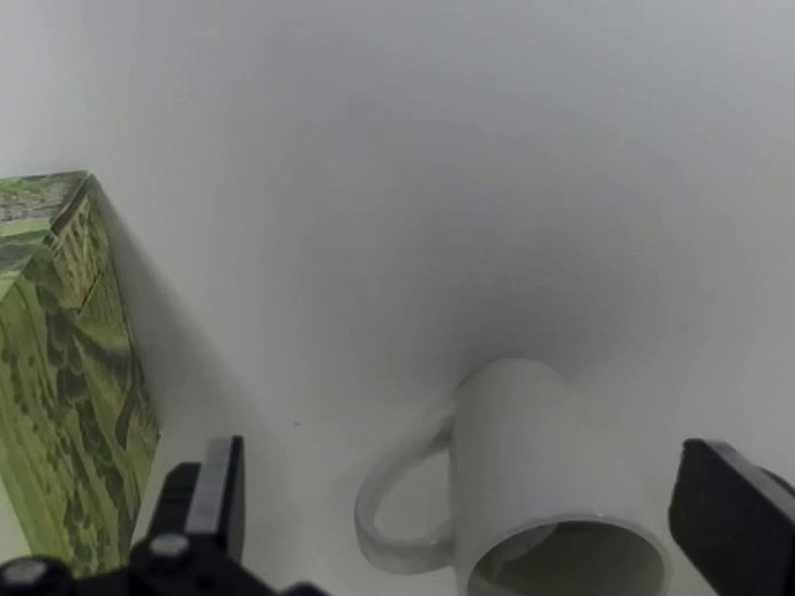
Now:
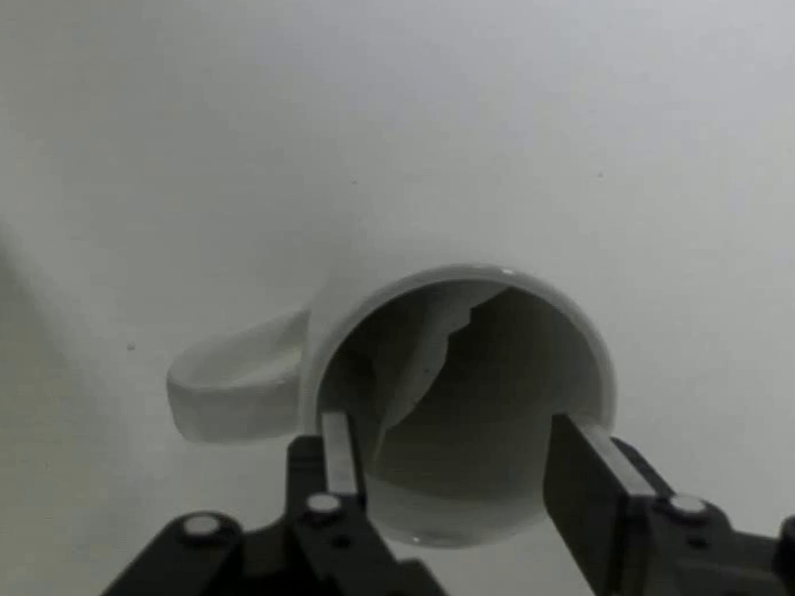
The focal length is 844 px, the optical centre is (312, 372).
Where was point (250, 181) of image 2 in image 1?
[401, 323]
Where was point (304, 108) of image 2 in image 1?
[449, 278]
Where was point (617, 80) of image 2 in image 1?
[701, 268]
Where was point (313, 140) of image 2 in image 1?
[454, 298]
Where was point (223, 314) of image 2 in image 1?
[369, 407]
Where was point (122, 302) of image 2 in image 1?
[293, 396]
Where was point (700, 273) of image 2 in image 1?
[744, 397]
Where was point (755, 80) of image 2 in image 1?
out of view
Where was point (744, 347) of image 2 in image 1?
[770, 445]
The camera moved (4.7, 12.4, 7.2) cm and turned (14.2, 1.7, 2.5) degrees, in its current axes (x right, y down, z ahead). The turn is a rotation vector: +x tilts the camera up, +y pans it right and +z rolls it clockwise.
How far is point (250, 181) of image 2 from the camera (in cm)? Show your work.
Match in image 1: (401, 323)
Lens distortion: small
Without the rotation = (401, 323) rotated by (-14.2, -1.7, -2.5) degrees = (379, 531)
Disparity in y = 531 − 181 = 350 px
Pixels from centre = 531 − 372 = 159 px
Depth = (focal length × move down − pixels from centre × move ahead) ÷ disparity = (844 × 12.4 − 159 × 7.2) ÷ 350 = (10465.6 − 1144.8) ÷ 350 = 9320.8 ÷ 350 = 26.6 cm
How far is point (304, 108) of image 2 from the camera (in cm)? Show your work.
Match in image 1: (449, 278)
Lens distortion: small
Without the rotation = (449, 278) rotated by (-14.2, -1.7, -2.5) degrees = (424, 483)
Disparity in y = 483 − 108 = 375 px
Pixels from centre = 483 − 372 = 111 px
Depth = (focal length × move down − pixels from centre × move ahead) ÷ disparity = (844 × 12.4 − 111 × 7.2) ÷ 375 = (10465.6 − 799.2) ÷ 375 = 9666.4 ÷ 375 = 25.8 cm
